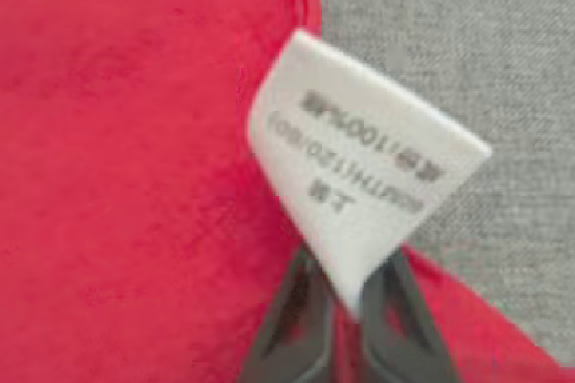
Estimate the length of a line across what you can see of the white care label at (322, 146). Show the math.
Real size ≈ 2.5 cm
Opposite edges: (257, 91), (418, 227)
Apparent size = √((418 - 257)² + (227 - 91)²) = 211 px
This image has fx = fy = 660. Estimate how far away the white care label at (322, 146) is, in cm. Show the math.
Distance from the camera = focal length × real size / apparent size = 660 × 2.5 / 211 = 7.8 cm
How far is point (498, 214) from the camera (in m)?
0.108
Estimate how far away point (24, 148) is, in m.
0.096
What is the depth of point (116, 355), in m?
0.087
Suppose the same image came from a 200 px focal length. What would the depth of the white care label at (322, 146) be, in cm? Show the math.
Distance from the camera = focal length × real size / apparent size = 200 × 2.5 / 211 = 2.4 cm
